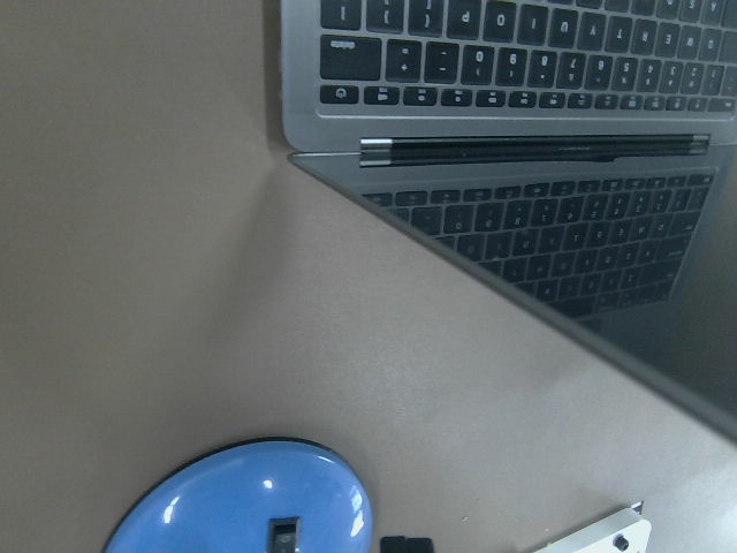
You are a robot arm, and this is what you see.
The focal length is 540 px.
Question: Is the gap between the camera and pixel 271,100 smaller than 0.5 m?
Answer: yes

Question: Depth reading at pixel 47,492? (Unit: metres) Use a full sentence.
Answer: From the viewpoint of this photo, pixel 47,492 is 0.223 m away.

Question: Pixel 405,439 and pixel 469,86: which of them is farther from the lens? Use a full sentence.
Answer: Looking at pixel 405,439 and pixel 469,86, the one further back is pixel 405,439.

Question: Pixel 112,464 is how far from the camera? (Unit: metres) Use a full sentence.
Answer: Along the camera's viewing axis, pixel 112,464 is 0.232 m out.

Question: Estimate the distance between the camera and pixel 469,161. (Unit: metres) Use a full sentence.
Answer: Pixel 469,161 appears at a camera distance of 0.253 m.

Question: Depth of pixel 653,263 from the viewer? (Unit: metres) Use a full sentence.
Answer: Pixel 653,263 appears at a camera distance of 0.132 m.

